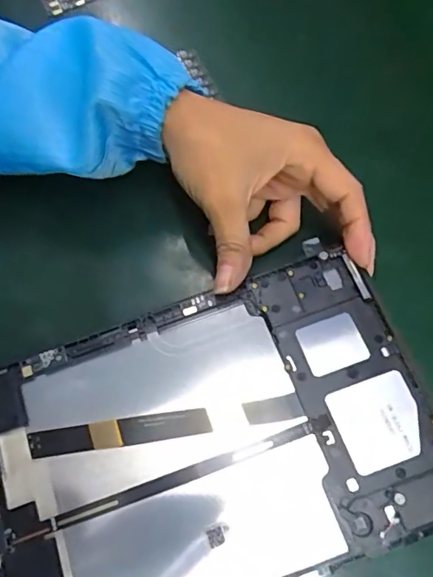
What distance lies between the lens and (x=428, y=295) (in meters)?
0.313

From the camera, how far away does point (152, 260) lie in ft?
1.072

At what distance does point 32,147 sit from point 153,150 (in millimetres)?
71

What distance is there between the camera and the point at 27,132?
0.293 m

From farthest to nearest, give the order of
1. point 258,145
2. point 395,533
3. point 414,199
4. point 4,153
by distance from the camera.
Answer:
point 414,199 > point 4,153 > point 258,145 > point 395,533

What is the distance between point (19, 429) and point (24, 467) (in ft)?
0.064

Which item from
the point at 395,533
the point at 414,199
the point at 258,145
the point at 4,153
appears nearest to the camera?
the point at 395,533

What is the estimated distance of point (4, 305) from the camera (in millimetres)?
319

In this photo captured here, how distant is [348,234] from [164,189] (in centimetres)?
12.6

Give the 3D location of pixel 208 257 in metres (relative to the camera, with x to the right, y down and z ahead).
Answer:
(-0.005, -0.020, 0.317)

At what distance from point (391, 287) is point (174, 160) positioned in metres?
0.154

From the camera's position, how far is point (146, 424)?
10.05 inches

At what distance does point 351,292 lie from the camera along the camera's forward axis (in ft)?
0.915

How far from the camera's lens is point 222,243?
27.7 centimetres

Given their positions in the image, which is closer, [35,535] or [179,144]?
[35,535]

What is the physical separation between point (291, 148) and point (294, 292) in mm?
77

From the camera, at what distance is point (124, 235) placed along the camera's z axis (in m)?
0.335

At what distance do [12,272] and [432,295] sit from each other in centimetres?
26.9

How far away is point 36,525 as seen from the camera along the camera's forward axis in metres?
0.238

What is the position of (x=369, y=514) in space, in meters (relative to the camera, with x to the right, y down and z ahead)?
(0.071, 0.106, 0.234)

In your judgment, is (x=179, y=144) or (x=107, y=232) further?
(x=107, y=232)

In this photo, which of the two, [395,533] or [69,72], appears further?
[69,72]

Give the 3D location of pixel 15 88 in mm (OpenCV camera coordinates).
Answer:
(-120, -119, 297)
